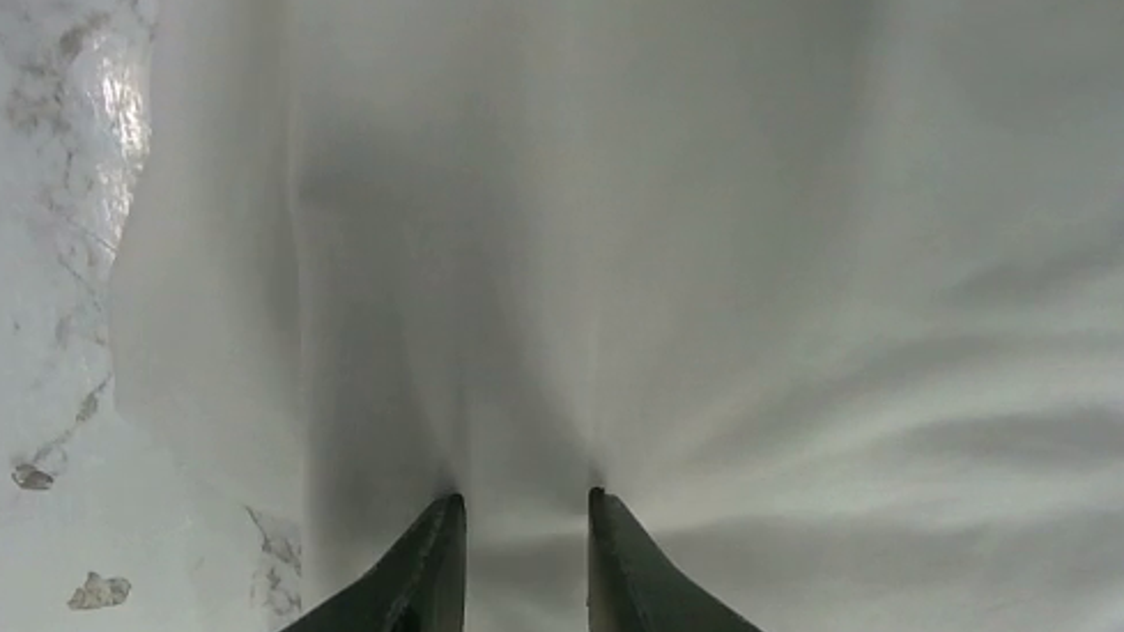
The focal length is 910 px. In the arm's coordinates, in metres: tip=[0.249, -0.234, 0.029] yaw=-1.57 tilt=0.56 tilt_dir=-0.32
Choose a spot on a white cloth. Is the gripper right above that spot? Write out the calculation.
White cloth: pixel (791, 198)
Spot straight below the gripper: (517, 507)
Error right in the picture ≈ 0.042 m
Error up in the picture ≈ 0.051 m
Picture right, in the arm's axes = (cos(yaw), sin(yaw)) = (cos(-1.57), sin(-1.57)) = (0.001, -1.000)
Picture up, in the arm's axes = (-sin(yaw), cos(yaw)) = (1.000, 0.001)
Move = error right · picture right + error up · picture up = 0.042 · (0.001, -1.000) + 0.051 · (1.000, 0.001) = (0.051, -0.042) m
Goal = tip + move = (0.249, -0.234) + (0.051, -0.042) = (0.300, -0.276) m
Distance to move = √(0.051² + (-0.042)²) = 0.066 m
Lined up (within 0.02 m)? 0.066 ≥ 0.02, so no
